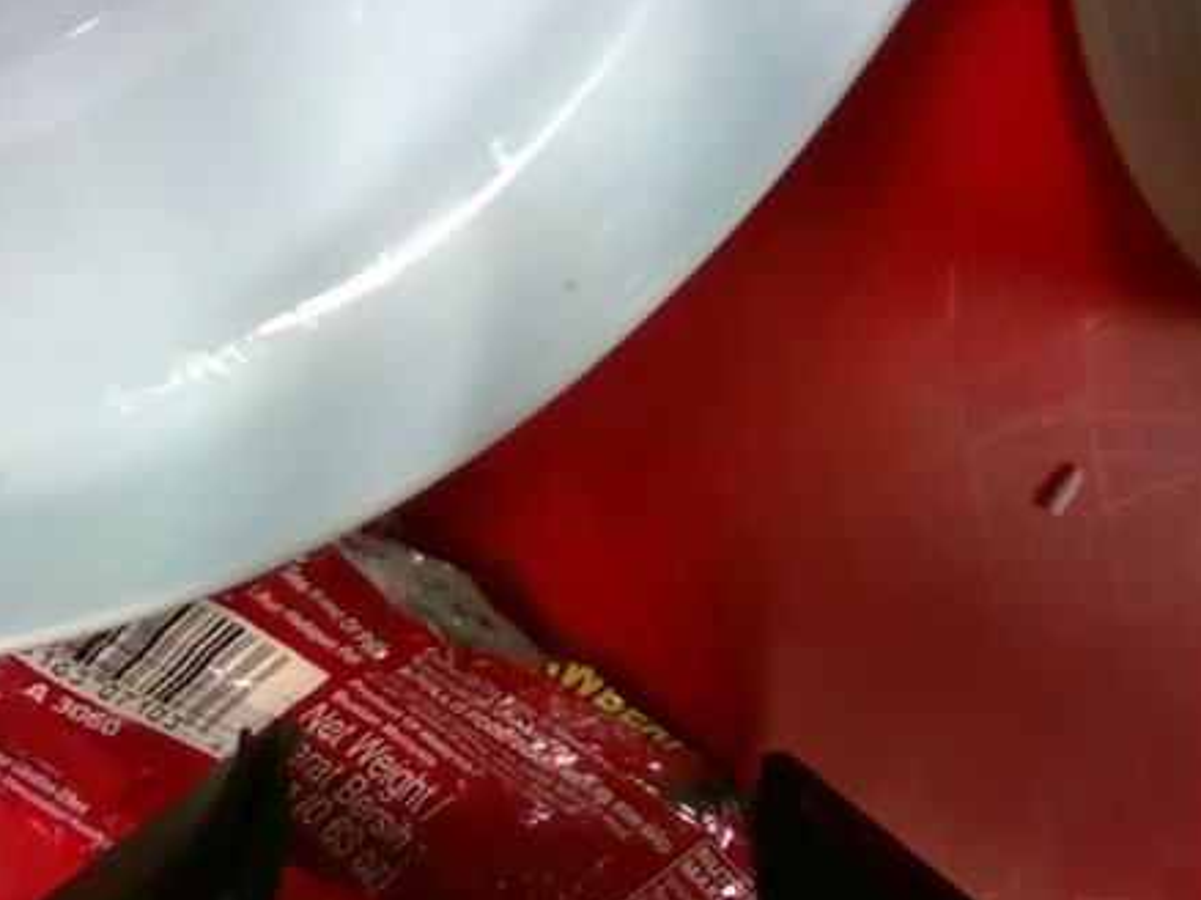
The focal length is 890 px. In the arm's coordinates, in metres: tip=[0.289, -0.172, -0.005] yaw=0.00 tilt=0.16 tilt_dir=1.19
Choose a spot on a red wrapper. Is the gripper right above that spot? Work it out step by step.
Red wrapper: pixel (459, 772)
Spot straight below the gripper: (507, 801)
Error right in the image ≈ -0.005 m
Error up in the image ≈ 0.006 m
Image right, in the arm's axes = (cos(yaw), sin(yaw)) = (cos(0.00), sin(0.00)) = (1.000, 0.000)
Image up, in the arm's axes = (-sin(yaw), cos(yaw)) = (0.000, 1.000)
Move = error right × image right + error up × image up = -0.005 × (1.000, 0.000) + 0.006 × (0.000, 1.000) = (-0.005, 0.006) m
Goal = tip + move = (0.289, -0.172) + (-0.005, 0.006) = (0.284, -0.166) m
Distance to move = √((-0.005)² + 0.006²) = 0.008 m
Lined up (within 0.02 m)? 0.008 < 0.02, so yes
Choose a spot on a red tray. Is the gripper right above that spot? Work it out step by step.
Red tray: pixel (1013, 484)
Spot straight below the gripper: (507, 801)
Error right in the image ≈ 0.052 m
Error up in the image ≈ 0.034 m
Image right, in the arm's axes = (cos(yaw), sin(yaw)) = (cos(0.00), sin(0.00)) = (1.000, 0.000)
Image up, in the arm's axes = (-sin(yaw), cos(yaw)) = (0.000, 1.000)
Move = error right × image right + error up × image up = 0.052 × (1.000, 0.000) + 0.034 × (0.000, 1.000) = (0.052, 0.034) m
Goal = tip + move = (0.289, -0.172) + (0.052, 0.034) = (0.341, -0.138) m
Distance to move = √(0.052² + 0.034²) = 0.062 m
Lined up (within 0.02 m)? 0.062 ≥ 0.02, so no
